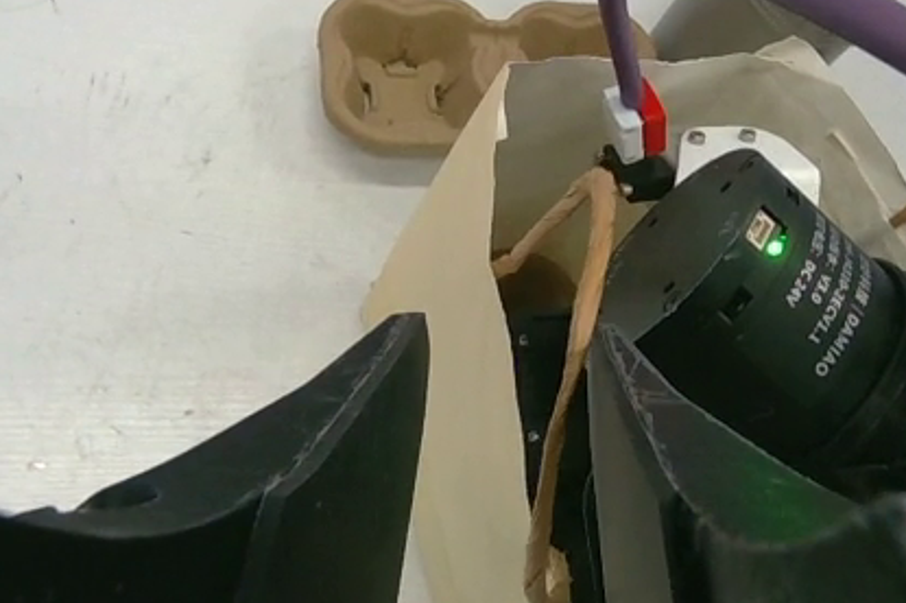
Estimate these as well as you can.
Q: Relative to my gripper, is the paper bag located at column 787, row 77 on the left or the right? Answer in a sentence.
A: The paper bag located at column 787, row 77 lies to the gripper's right.
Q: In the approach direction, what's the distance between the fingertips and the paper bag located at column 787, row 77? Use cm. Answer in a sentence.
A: The fingertips would come level with the paper bag located at column 787, row 77 after a forward move of 14.4 cm.
